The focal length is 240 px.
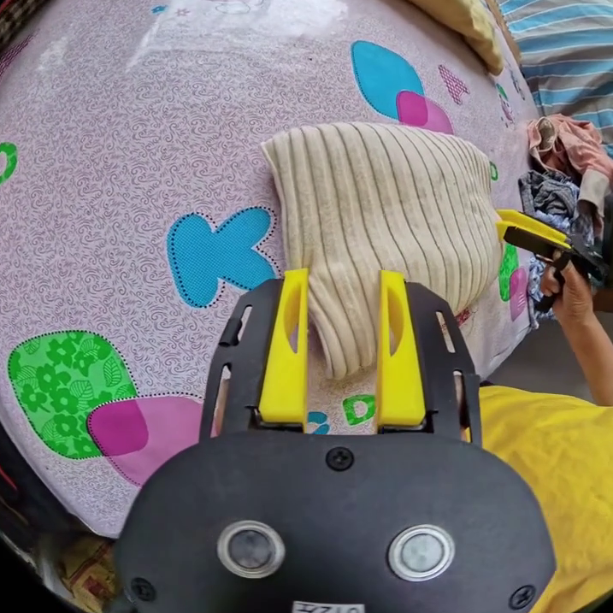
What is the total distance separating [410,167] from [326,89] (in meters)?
0.150

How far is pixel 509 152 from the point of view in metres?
0.423

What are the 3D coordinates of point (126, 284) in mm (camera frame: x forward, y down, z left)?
(185, -15, 164)

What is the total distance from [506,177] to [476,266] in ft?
1.442

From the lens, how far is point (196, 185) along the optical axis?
19.2 centimetres

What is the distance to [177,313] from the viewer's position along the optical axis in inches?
8.19

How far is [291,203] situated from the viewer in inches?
7.45

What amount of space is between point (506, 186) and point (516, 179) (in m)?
0.114

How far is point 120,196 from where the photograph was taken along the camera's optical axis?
0.542 feet

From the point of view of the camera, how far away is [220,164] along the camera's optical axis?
196 millimetres

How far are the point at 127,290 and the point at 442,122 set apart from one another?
519 mm

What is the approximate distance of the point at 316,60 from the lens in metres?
0.200

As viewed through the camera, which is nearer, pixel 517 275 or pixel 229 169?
pixel 229 169

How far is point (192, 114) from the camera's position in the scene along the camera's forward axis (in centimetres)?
17.1

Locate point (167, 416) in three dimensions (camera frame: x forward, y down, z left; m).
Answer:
(0.213, 0.115, 0.142)

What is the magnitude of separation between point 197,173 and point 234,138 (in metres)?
0.051

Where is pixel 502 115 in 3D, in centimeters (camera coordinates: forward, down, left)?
(39.7, -53.9, -56.2)

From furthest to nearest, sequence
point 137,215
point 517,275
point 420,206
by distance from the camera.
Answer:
point 517,275
point 420,206
point 137,215

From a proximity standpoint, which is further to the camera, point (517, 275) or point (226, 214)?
point (517, 275)

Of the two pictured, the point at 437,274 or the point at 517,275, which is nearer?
the point at 437,274

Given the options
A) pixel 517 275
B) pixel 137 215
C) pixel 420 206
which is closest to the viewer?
pixel 137 215

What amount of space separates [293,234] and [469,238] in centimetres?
22.1

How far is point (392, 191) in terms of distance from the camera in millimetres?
207
